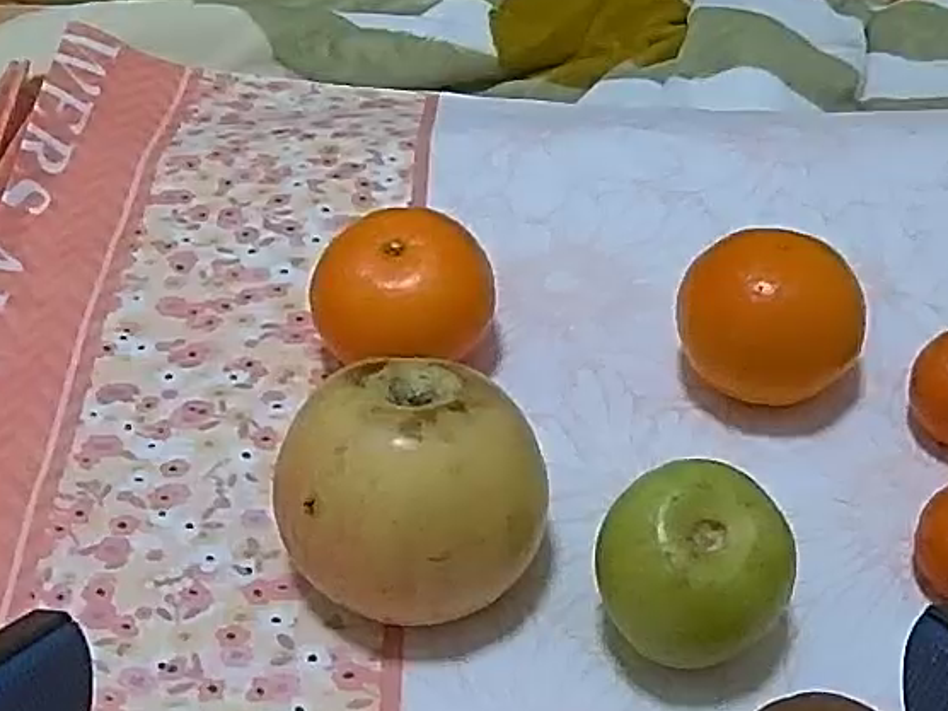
1. Cropping away the half of the image with the green apple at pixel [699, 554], which half would be kept, left or right?
left
2. Should the operator aim the camera further left or right to frame the green apple in the middle?
right
